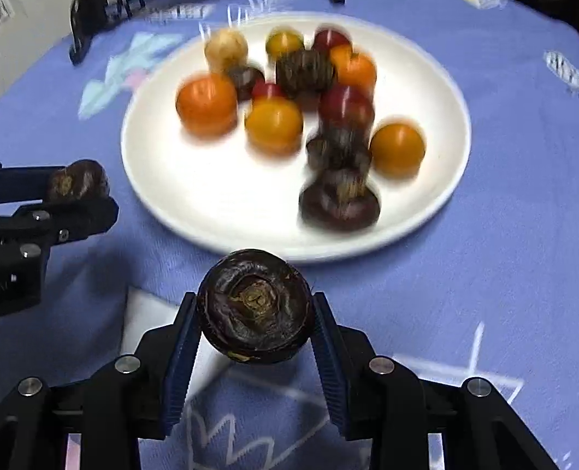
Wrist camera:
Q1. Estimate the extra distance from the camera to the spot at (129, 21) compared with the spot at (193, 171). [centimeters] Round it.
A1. 16

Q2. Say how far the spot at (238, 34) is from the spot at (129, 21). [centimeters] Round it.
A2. 28

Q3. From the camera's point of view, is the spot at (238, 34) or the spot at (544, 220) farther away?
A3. spot at (238, 34)

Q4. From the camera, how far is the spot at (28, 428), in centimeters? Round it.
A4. 5

